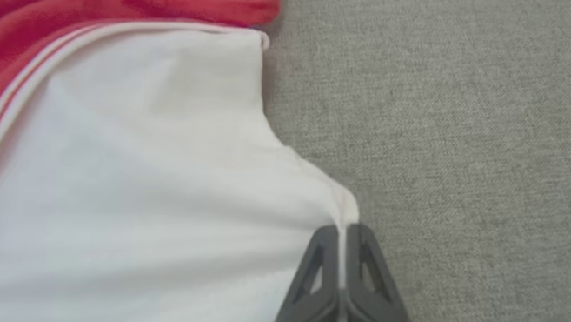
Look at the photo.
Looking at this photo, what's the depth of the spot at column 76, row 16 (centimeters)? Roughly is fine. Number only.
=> 17
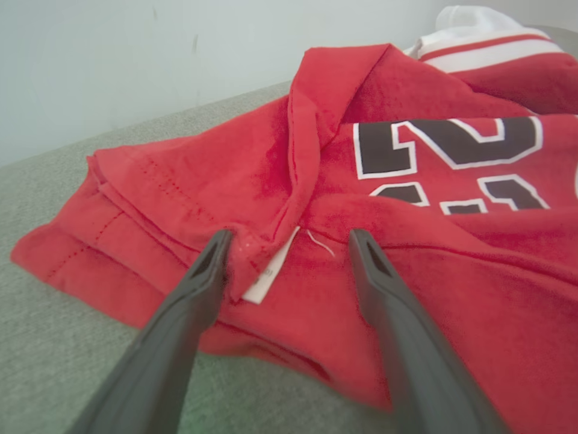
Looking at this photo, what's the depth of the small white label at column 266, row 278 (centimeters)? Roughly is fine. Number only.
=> 11
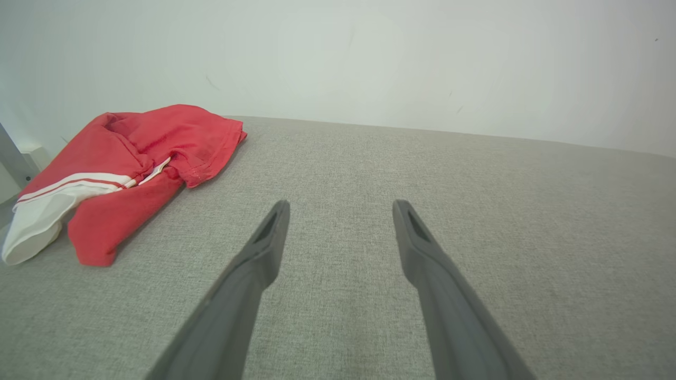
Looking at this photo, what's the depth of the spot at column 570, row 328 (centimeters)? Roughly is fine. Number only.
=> 17
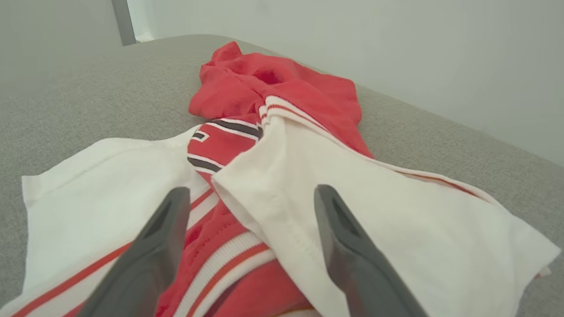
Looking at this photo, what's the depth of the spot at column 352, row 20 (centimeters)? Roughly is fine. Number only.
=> 55
